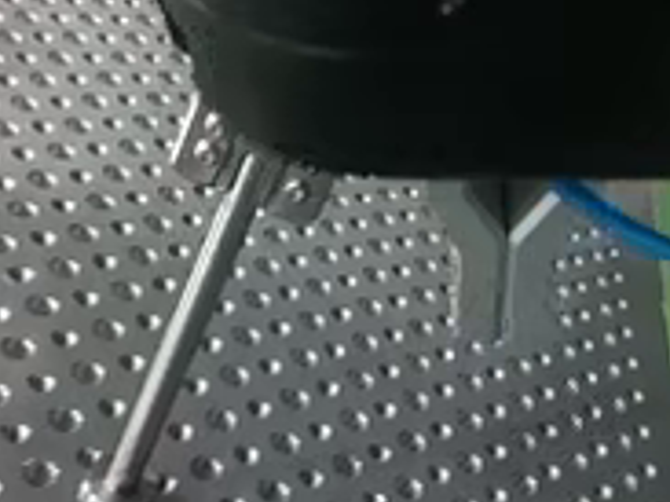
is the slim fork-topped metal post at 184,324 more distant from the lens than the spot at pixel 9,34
No
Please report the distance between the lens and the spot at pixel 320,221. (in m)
0.431 m
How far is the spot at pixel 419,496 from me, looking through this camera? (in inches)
13.2 in
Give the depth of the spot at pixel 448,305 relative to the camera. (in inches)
16.5 in
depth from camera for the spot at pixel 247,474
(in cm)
31.6 cm
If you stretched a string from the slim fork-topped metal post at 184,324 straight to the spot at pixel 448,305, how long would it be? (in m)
0.181 m
